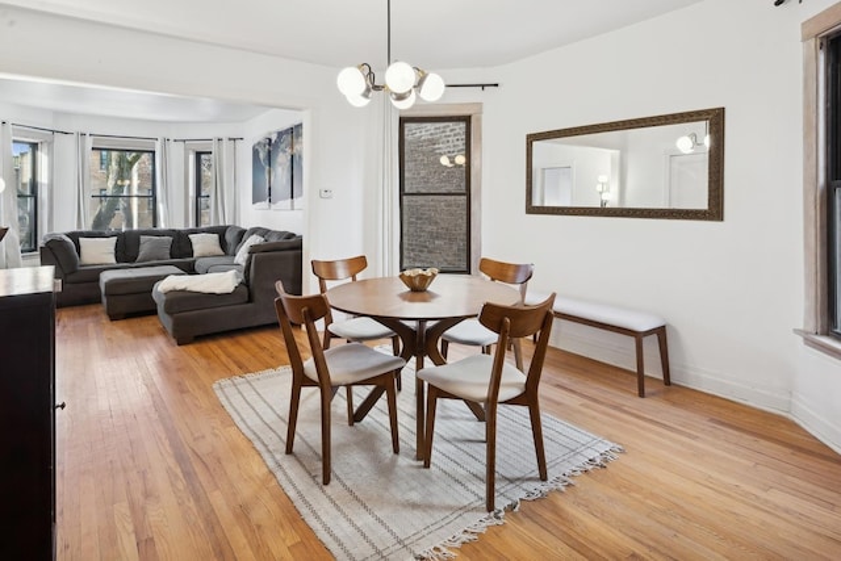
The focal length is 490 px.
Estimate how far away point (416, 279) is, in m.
2.877
